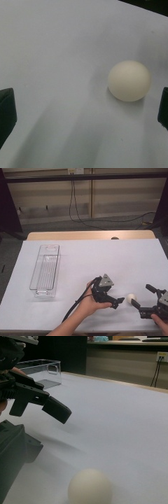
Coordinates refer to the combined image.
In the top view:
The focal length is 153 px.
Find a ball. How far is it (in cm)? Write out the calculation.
Location: (129, 81)
Opposite edges: (108, 81), (150, 81)
Span in the image = 150 - 108 = 42 px
True span ≈ 3.7 cm
Depth = focal length * true span / span in the image = 153 * 3.7 / 42 = 13.5 cm
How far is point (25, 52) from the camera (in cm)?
18.8
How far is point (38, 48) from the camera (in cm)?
19.6
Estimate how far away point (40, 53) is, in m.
0.190
